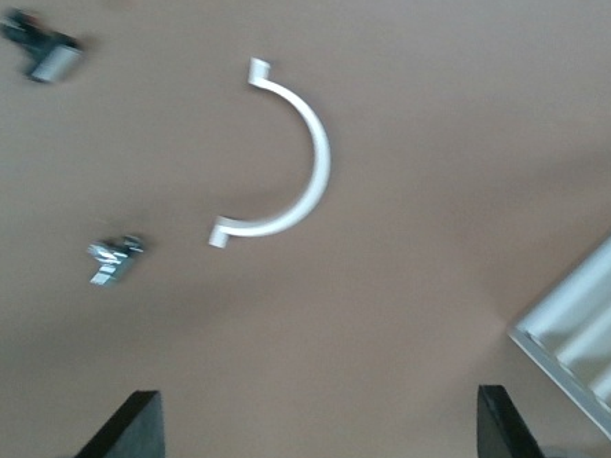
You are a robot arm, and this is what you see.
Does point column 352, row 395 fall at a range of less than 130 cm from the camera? Yes.
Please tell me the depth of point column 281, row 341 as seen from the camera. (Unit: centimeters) 61.8 cm.
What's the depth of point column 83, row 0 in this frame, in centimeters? 51.0 cm.
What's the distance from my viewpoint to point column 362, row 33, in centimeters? 53.0 cm.
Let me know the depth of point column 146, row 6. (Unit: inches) 20.2 in.
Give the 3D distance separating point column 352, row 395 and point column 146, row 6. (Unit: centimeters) 47.9 cm.
